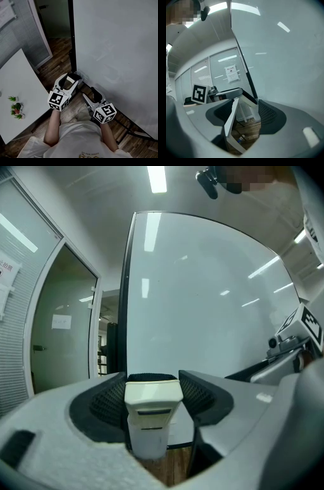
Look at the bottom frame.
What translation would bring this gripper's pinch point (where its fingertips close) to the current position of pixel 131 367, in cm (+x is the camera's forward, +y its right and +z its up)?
(6.4, -5.3, -2.7)

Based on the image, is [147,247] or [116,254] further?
[116,254]

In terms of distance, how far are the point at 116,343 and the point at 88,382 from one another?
0.122 meters

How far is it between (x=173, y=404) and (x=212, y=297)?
23.6 centimetres

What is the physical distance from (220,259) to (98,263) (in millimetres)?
1850

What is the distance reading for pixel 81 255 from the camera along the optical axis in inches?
34.39

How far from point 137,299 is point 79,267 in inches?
63.28

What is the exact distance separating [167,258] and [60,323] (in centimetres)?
146.8

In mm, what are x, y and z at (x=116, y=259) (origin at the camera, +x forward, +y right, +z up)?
(1522, -882, 1391)

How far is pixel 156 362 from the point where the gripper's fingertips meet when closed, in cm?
7.3

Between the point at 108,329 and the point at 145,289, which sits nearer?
the point at 108,329

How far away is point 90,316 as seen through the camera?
1.288 meters

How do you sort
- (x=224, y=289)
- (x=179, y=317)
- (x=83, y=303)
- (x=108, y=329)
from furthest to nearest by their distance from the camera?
(x=83, y=303), (x=224, y=289), (x=179, y=317), (x=108, y=329)

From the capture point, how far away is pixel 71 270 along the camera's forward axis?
2.781 feet

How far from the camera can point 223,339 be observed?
20.5cm

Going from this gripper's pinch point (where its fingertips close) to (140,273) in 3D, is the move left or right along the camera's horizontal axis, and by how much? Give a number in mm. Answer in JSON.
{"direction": "left", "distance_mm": 44}

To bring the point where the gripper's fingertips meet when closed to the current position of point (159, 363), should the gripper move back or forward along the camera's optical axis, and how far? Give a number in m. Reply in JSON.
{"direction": "forward", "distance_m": 0.072}

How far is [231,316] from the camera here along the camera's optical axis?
218mm

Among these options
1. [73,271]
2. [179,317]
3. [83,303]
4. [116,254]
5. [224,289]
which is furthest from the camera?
[116,254]

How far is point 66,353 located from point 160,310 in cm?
148.9

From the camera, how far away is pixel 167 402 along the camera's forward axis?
6.2cm

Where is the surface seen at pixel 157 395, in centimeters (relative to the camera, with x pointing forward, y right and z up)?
(6.5, -0.2, -5.2)

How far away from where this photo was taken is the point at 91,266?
111.7 centimetres

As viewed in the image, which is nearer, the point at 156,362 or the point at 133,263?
the point at 156,362

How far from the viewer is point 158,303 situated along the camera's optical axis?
202mm

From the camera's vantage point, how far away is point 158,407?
62mm

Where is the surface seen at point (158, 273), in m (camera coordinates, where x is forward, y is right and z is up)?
(0.215, -0.006, 0.134)
